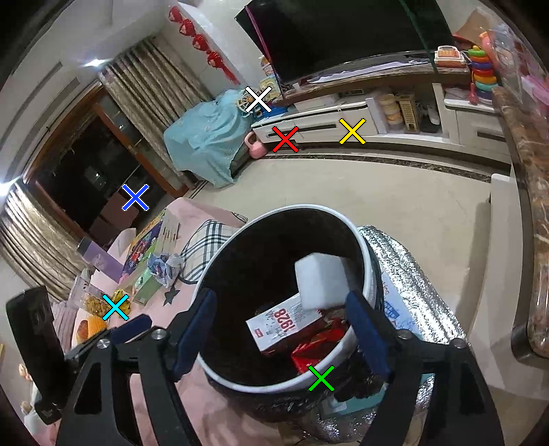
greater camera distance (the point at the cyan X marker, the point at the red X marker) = point at the red X marker
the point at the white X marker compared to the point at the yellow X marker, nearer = point at the yellow X marker
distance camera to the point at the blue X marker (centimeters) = 314.6
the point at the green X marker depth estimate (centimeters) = 12.2
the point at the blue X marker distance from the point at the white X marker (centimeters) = 294.7
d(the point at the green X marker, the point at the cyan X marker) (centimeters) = 47.0
